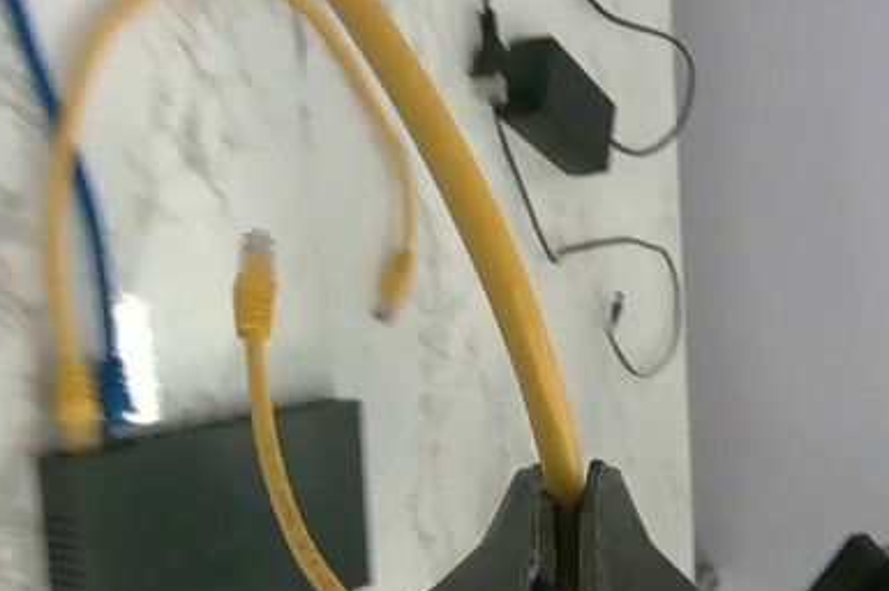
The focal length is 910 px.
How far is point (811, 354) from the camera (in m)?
0.939
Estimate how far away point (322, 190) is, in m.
0.475
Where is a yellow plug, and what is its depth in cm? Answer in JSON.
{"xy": [81, 416], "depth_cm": 34.4}
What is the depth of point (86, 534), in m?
0.337
